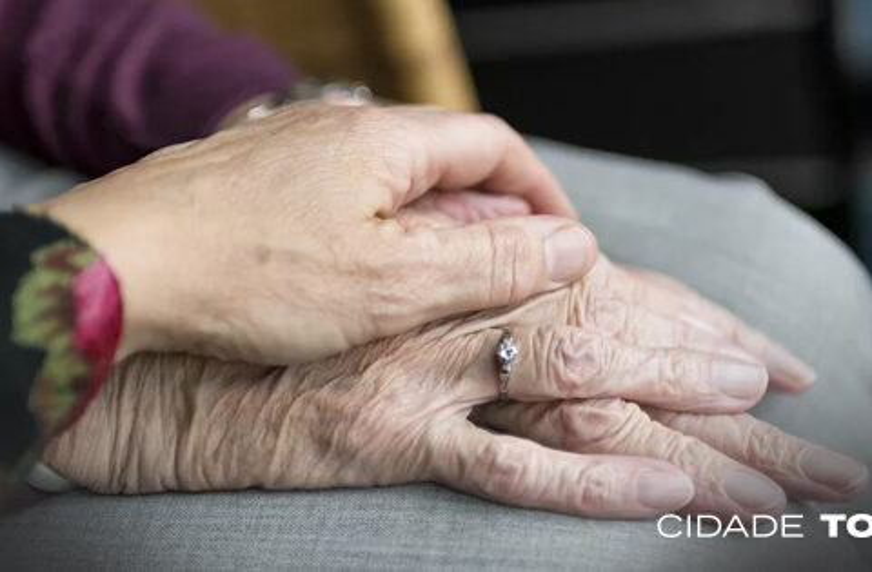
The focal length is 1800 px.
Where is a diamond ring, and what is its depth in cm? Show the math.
Location: (505, 362)
Endpoints: (502, 400), (507, 333)
Span in the image = √((507 - 502)² + (400 - 333)²) = 67 px
Physical span ≈ 1.7 cm
Depth = focal length × physical span / span in the image = 1800 × 1.7 / 67 = 45.7 cm
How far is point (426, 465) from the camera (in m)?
0.447
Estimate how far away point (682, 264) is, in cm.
53.0
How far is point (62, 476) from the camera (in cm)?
46.2
